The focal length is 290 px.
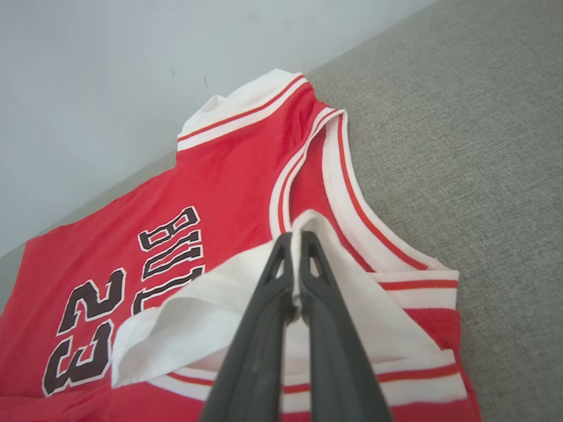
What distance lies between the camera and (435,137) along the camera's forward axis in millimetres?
159

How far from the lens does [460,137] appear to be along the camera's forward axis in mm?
152

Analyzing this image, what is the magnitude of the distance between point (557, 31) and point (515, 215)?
0.537 feet

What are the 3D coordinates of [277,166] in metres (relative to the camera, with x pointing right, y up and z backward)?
(-0.002, 0.030, -0.193)

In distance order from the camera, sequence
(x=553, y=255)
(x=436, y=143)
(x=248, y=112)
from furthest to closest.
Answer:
(x=248, y=112) > (x=436, y=143) > (x=553, y=255)

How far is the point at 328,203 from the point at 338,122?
6.6 cm

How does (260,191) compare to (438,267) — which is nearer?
(438,267)

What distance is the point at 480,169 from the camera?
0.448 ft

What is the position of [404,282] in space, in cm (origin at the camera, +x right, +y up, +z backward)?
(5.3, -3.1, -11.9)

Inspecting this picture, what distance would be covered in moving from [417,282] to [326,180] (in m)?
0.078

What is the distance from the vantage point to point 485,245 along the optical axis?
0.384ft

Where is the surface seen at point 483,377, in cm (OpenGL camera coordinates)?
(7.3, -6.1, -9.7)

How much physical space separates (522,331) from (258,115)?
0.205 m

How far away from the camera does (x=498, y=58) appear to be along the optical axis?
178 mm

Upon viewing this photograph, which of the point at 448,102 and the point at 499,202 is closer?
the point at 499,202

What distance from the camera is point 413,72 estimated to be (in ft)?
0.663

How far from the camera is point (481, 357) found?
0.328 feet

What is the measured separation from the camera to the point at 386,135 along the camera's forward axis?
0.175m

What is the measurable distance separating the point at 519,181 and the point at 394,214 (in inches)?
2.34

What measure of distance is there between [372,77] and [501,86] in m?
0.088

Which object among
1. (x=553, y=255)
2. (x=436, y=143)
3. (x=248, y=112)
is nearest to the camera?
(x=553, y=255)

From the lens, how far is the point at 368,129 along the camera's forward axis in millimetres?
184

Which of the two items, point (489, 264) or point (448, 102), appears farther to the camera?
point (448, 102)
